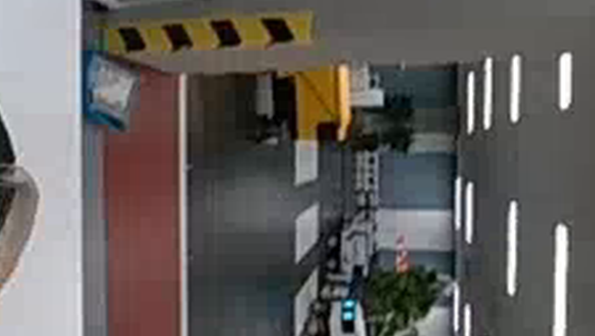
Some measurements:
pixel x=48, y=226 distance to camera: 0.4 meters.
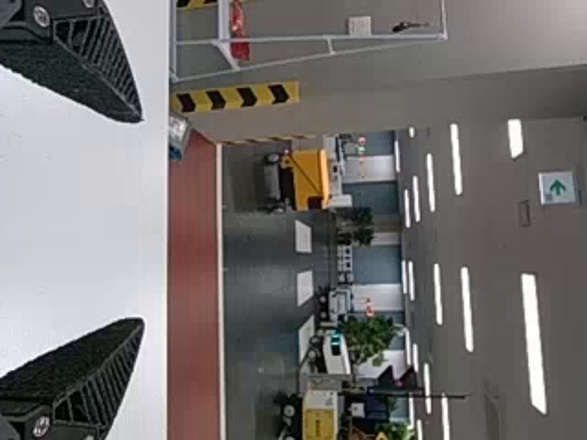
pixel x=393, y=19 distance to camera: 2.2 meters.
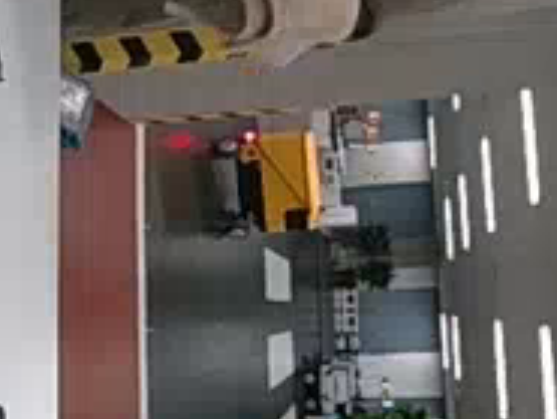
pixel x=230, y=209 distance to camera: 5.3 meters.
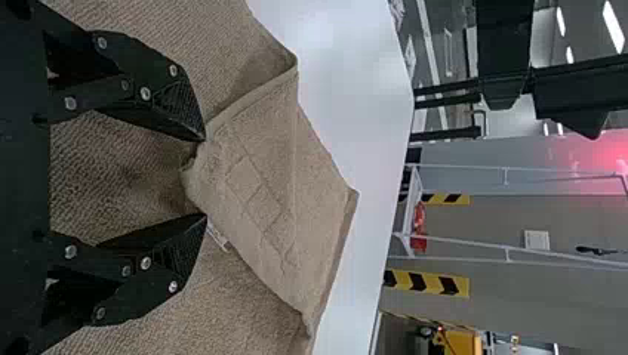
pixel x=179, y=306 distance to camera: 0.2 meters.
